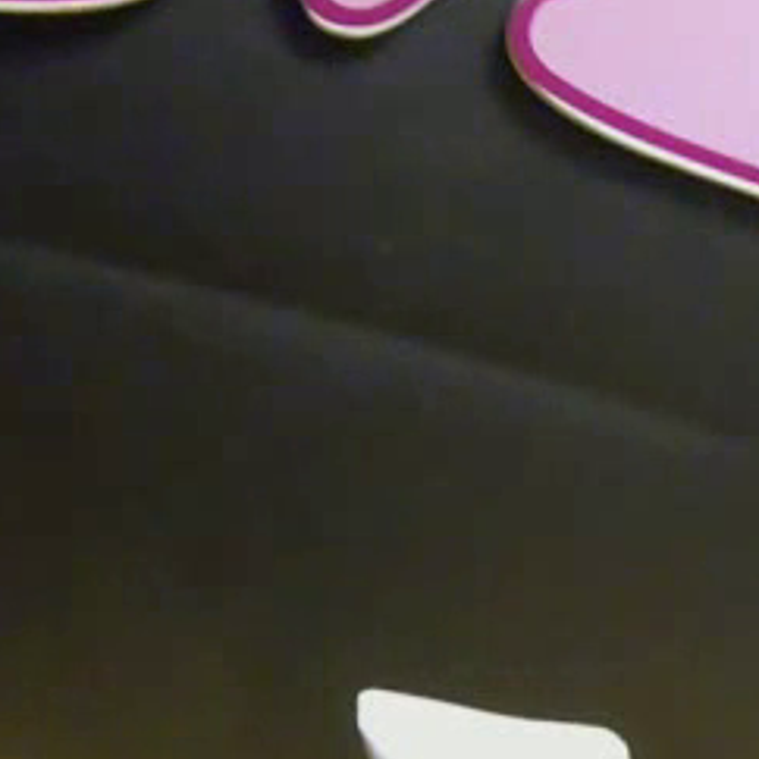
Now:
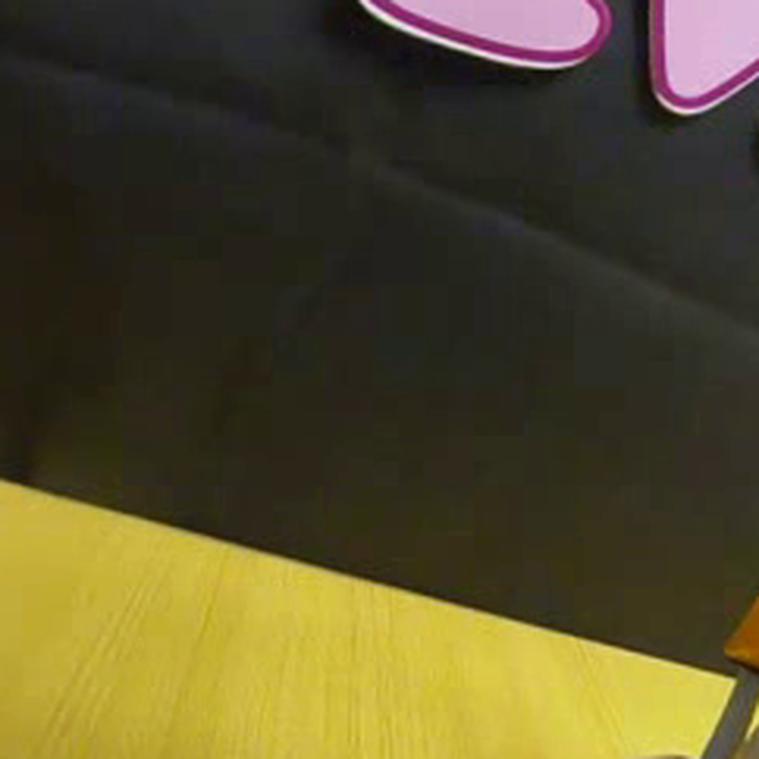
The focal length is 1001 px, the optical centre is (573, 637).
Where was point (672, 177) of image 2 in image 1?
[363, 145]
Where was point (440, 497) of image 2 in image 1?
[138, 722]
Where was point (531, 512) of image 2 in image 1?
[280, 724]
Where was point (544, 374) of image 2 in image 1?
[231, 512]
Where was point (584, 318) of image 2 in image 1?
[270, 408]
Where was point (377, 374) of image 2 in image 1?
out of view
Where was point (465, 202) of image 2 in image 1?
[35, 252]
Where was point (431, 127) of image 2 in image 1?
out of view
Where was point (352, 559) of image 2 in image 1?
out of view
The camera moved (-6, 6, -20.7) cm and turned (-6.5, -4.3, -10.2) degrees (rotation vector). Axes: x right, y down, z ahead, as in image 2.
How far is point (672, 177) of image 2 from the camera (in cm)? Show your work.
In image 1: (363, 145)
Lens distortion: too large to triangulate
Estimated depth ≈ 44.7 cm
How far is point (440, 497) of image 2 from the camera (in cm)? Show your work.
In image 1: (138, 722)
Lens distortion: too large to triangulate
Estimated depth ≈ 56.6 cm
